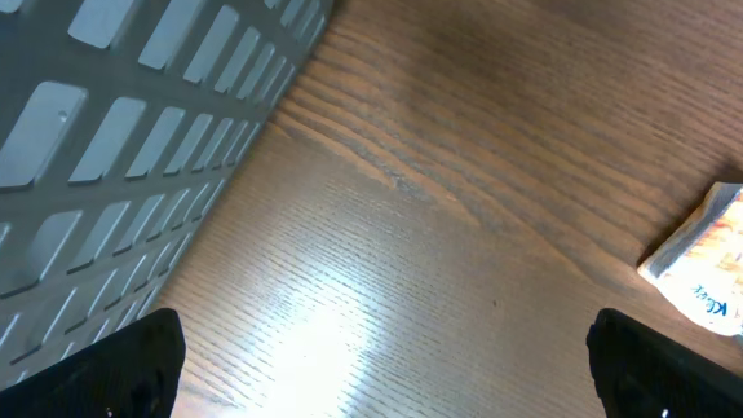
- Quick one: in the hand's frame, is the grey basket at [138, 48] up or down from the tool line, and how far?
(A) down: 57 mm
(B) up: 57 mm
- (B)
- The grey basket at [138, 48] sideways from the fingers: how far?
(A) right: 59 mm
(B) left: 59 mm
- (B)
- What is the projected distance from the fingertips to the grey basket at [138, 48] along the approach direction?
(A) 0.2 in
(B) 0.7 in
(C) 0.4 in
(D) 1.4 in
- (D)
